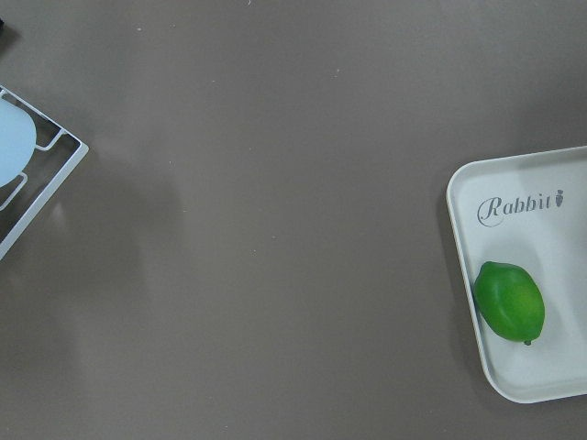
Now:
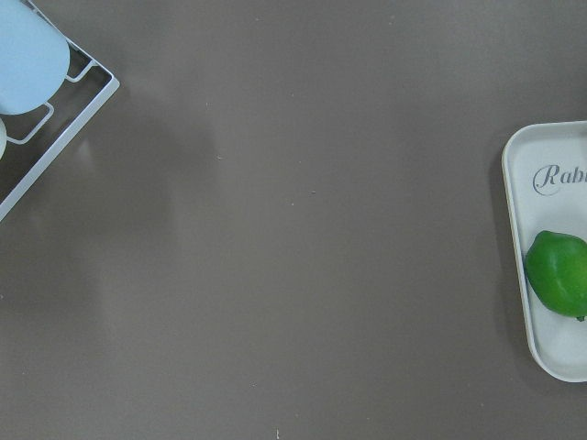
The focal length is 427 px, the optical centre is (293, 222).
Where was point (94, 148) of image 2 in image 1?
[67, 210]
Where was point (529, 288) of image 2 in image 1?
[479, 316]
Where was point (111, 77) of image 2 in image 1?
[80, 143]
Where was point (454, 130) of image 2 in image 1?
[401, 171]
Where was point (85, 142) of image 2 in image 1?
[58, 204]
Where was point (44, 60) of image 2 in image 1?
[12, 142]
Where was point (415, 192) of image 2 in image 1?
[368, 231]
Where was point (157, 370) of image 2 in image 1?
[134, 418]
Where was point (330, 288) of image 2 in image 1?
[294, 327]
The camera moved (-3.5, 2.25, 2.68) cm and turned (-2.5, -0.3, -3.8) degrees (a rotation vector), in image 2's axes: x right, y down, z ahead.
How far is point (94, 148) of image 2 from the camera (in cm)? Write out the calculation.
Match in image 1: (67, 210)
Lens distortion: small
With the camera's turn undone = (67, 210) rotated by (2.5, 0.3, 3.8) degrees = (71, 176)
Shift in y = 176 - 148 = 28 px
Pixels from centre = 176 - 222 = -46 px
Depth = (focal length * move down - pixels from centre * move ahead) / shift = (427 * 2.25 - (-46) * 2.68) / 28 = (960.75 - (-123.28)) / 28 = 1084.03 / 28 = 38.7 cm
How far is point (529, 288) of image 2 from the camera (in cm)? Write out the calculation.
Match in image 1: (479, 316)
Lens distortion: small
With the camera's turn undone = (479, 316) rotated by (2.5, 0.3, 3.8) degrees = (474, 309)
Shift in x = 474 - 529 = -55 px
Pixels from centre = 474 - 293 = 181 px
Depth = (focal length * move right - pixels from centre * move ahead) / shift = (427 * (-3.5) - 181 * 2.68) / (-55) = (-1494.5 - 485.08) / (-55) = -1979.58 / (-55) = 36.0 cm
